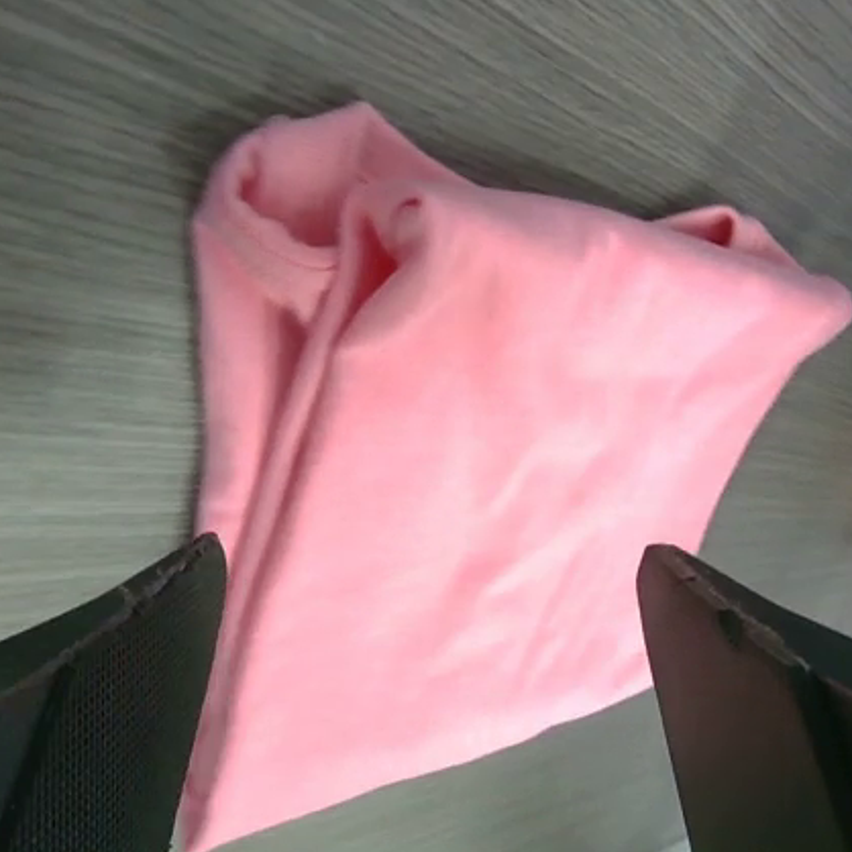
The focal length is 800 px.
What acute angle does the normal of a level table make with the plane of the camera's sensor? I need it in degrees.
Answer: 42
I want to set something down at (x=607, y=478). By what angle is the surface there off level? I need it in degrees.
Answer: 1
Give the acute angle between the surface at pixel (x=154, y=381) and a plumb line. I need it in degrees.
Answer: 90
